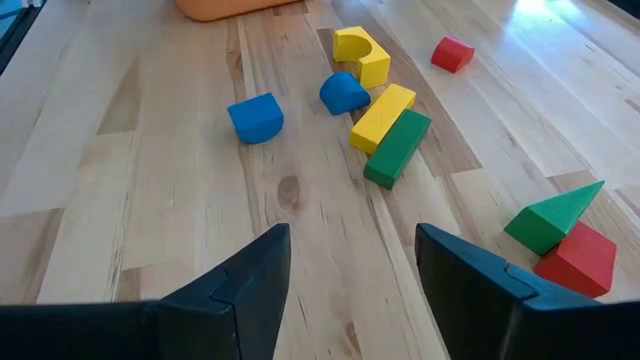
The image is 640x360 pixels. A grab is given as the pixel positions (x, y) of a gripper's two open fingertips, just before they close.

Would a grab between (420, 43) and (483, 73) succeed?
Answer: Yes

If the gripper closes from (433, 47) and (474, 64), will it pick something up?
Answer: Yes

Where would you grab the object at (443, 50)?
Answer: [[424, 50], [480, 65]]

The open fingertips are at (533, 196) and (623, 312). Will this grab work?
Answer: Yes

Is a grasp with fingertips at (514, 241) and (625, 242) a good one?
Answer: No

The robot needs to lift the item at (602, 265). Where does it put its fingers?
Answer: [[524, 199], [624, 292]]

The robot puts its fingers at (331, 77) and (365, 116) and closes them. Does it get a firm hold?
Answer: Yes

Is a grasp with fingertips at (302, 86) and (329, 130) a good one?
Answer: No

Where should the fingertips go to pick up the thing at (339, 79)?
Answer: [[328, 75], [355, 123]]

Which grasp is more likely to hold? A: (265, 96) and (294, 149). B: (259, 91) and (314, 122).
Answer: A

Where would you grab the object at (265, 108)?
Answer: [[221, 139], [292, 116]]

